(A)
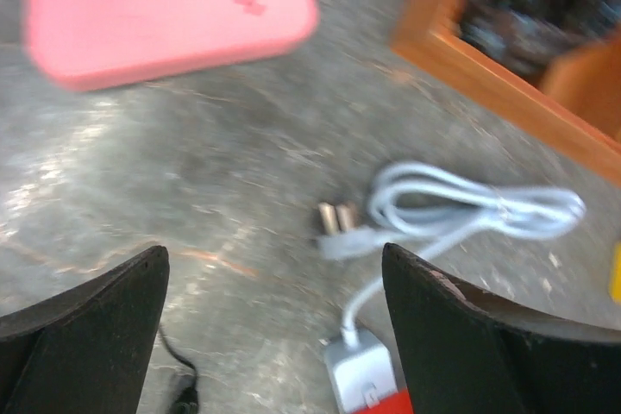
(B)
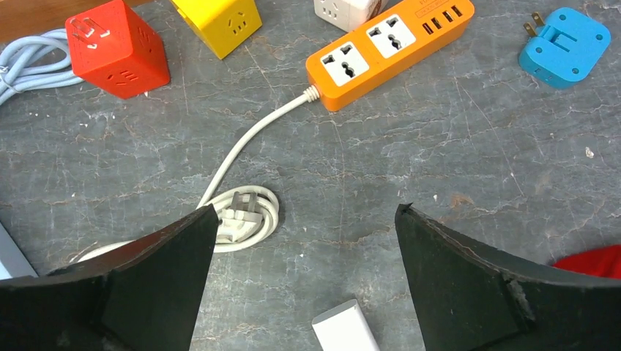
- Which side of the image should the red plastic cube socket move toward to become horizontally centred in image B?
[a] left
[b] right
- b
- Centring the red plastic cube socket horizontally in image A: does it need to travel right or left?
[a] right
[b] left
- a
